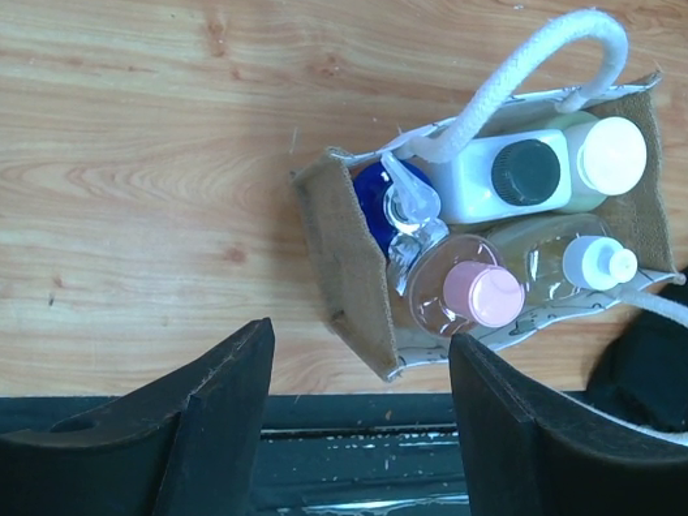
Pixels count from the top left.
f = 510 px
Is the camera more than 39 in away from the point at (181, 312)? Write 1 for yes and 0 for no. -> 0
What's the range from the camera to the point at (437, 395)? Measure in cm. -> The depth is 46.8 cm.
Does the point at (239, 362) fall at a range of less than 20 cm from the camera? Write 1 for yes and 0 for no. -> 1
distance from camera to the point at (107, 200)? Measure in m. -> 0.388 m or so.
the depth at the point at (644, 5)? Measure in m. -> About 0.481 m from the camera.
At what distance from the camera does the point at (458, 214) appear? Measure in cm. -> 28.3 cm from the camera.
